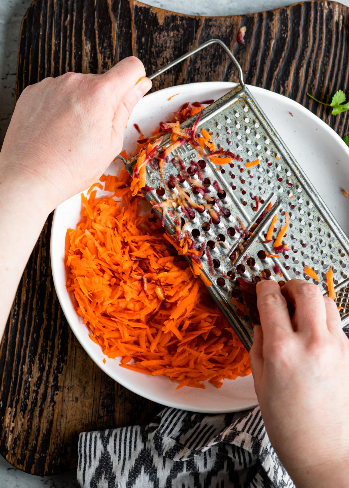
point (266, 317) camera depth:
0.365 m
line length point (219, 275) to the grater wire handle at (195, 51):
0.183 m
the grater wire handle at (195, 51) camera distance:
0.428 m
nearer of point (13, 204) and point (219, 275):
point (13, 204)
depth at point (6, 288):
0.323 m
